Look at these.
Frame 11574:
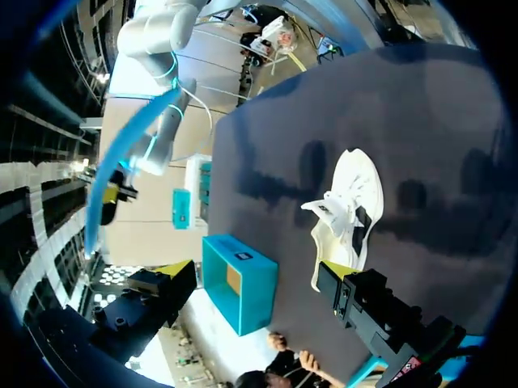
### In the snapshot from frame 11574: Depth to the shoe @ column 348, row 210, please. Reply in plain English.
260 mm or so.

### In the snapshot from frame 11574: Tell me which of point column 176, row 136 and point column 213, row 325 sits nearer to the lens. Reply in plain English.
Point column 176, row 136 is closer to the camera.

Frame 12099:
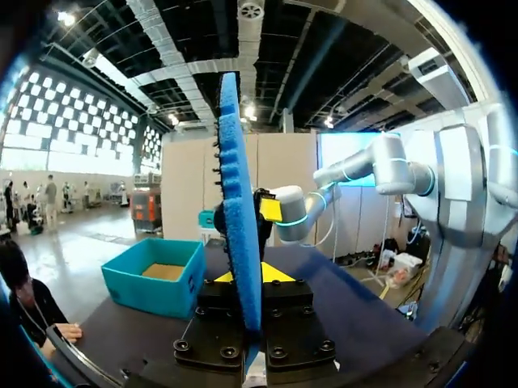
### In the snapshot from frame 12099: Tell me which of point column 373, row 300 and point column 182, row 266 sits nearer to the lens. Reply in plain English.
That's point column 373, row 300.

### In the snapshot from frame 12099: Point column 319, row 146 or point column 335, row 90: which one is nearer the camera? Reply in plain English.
It looks like point column 319, row 146 is nearer.

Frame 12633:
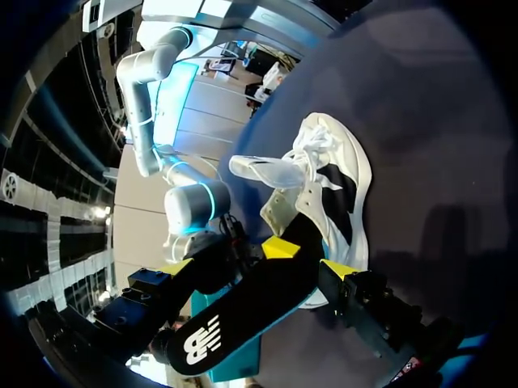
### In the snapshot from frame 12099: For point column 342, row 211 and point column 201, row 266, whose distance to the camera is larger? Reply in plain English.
Point column 342, row 211 is the farther one.

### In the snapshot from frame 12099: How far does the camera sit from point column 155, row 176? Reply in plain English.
Roughly 3727 mm from the viewpoint.

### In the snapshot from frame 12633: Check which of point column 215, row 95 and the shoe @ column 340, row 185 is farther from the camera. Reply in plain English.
It would be point column 215, row 95.

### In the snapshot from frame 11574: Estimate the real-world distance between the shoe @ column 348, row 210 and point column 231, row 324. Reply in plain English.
Somewhere around 598 mm.

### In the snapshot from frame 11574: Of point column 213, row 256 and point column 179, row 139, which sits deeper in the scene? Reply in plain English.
Point column 179, row 139, I'd say.

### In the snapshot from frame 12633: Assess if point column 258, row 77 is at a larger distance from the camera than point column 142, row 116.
yes

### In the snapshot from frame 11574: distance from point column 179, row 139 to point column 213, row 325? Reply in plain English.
My estimate is 4436 mm.

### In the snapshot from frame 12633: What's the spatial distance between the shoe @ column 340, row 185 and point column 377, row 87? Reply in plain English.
About 188 mm, straight-line.

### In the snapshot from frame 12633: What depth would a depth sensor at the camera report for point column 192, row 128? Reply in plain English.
2232 mm, roughly.

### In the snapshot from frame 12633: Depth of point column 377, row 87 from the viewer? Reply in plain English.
Estimated at 177 mm.

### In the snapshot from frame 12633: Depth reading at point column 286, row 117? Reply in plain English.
About 422 mm.

